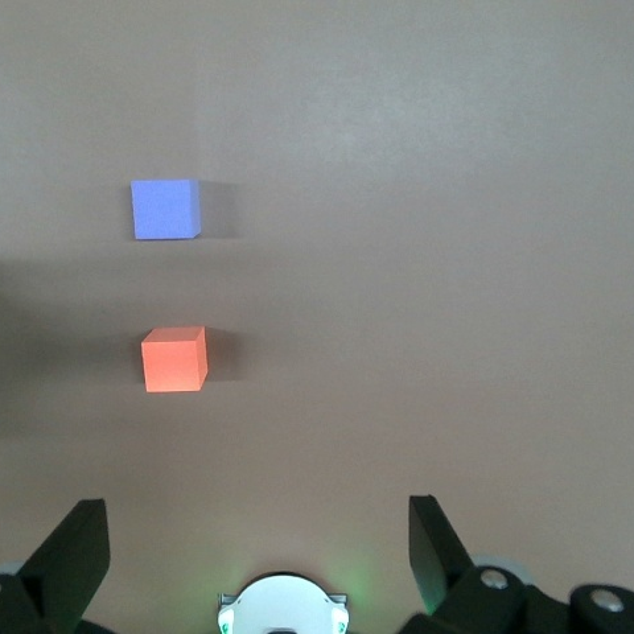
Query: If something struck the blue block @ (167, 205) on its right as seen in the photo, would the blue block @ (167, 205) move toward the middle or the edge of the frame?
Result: the edge
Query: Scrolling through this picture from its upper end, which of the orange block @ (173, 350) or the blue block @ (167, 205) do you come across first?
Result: the blue block
